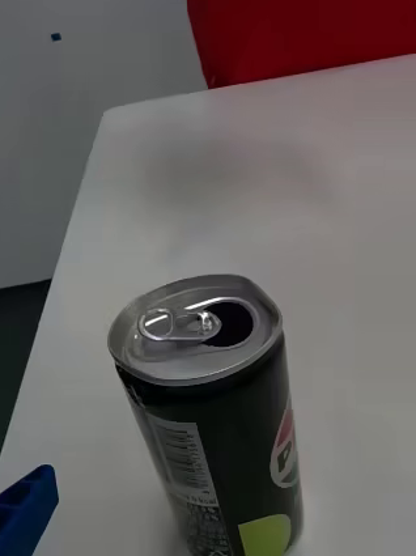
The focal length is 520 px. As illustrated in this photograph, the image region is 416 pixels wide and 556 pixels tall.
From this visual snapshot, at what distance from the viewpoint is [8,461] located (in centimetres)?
25.3

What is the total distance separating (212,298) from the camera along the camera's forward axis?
16.2cm

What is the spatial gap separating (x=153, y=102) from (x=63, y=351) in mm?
617

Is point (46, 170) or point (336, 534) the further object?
point (46, 170)

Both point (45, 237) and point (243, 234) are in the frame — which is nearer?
point (243, 234)

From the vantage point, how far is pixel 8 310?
72.57 inches

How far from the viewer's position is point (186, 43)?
151.6cm

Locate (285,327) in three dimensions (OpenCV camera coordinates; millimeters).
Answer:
(47, 30, 311)

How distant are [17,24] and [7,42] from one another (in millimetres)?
57

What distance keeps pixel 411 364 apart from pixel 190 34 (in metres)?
1.444

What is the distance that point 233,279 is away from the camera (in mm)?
168

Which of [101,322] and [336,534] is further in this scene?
[101,322]

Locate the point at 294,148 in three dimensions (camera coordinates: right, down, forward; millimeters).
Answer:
(96, -141, 574)

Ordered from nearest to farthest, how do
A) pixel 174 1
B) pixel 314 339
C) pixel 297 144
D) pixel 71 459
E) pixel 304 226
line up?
pixel 71 459
pixel 314 339
pixel 304 226
pixel 297 144
pixel 174 1

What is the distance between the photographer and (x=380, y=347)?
10.97 inches

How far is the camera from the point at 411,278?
33.2 centimetres

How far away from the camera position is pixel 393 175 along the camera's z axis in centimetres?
47.8

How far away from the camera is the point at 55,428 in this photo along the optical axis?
267mm

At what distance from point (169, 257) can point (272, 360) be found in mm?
269

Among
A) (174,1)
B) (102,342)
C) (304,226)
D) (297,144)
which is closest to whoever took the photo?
(102,342)

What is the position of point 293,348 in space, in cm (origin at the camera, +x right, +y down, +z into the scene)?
(4.9, 4.0, 28.8)

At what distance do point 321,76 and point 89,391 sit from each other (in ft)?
2.361

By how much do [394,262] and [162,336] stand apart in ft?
0.818
